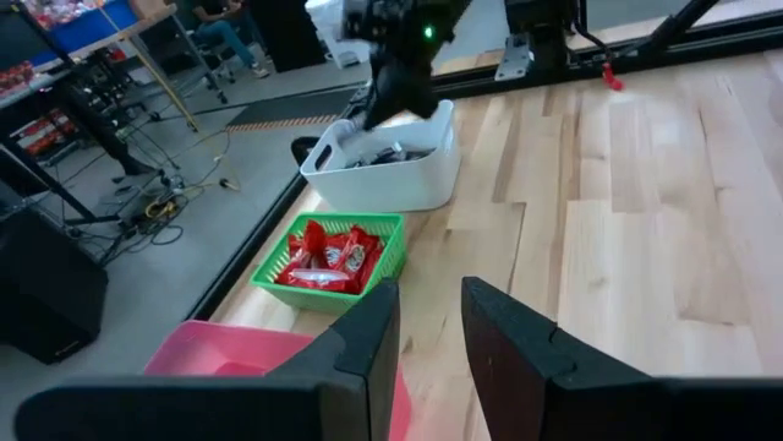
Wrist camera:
fingertips to the pink tray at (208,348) along approach axis - 245 millimeters
sideways alignment to the pink tray - Left: 206 millimeters
the white plastic bin at (409,185) distance along gripper axis - 368 millimeters
